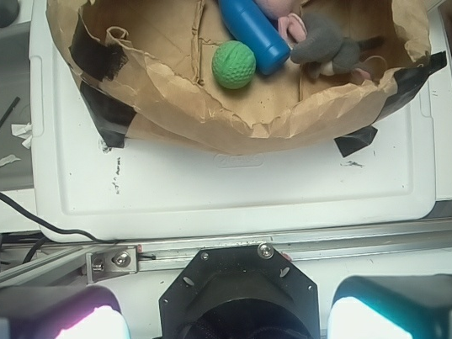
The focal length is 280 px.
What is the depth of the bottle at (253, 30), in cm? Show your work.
Real size ≈ 3.1 cm
Edge pixels: (240, 40), (268, 20)
Size in the image = √((268 - 240)² + (40 - 20)²) = 34 px
Distance = focal length · real size / size in the image = 280 · 3.1 / 34 = 25.5 cm
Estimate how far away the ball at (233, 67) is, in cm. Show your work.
Real size ≈ 4.1 cm
Edge pixels: (233, 40), (233, 88)
Size in the image = 88 - 40 = 48 px
Distance = focal length · real size / size in the image = 280 · 4.1 / 48 = 23.9 cm
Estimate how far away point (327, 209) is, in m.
0.27
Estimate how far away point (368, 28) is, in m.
0.25
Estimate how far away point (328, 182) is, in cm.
26.7
